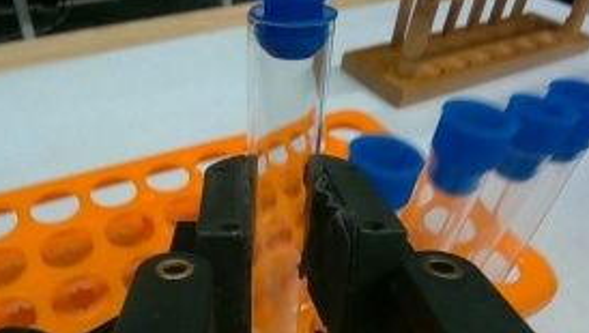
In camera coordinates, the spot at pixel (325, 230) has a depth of 81 millimetres.
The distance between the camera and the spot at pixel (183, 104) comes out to 324 millimetres.
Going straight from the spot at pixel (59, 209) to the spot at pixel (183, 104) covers 123 millimetres.
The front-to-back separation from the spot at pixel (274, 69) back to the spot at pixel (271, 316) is 27 millimetres.
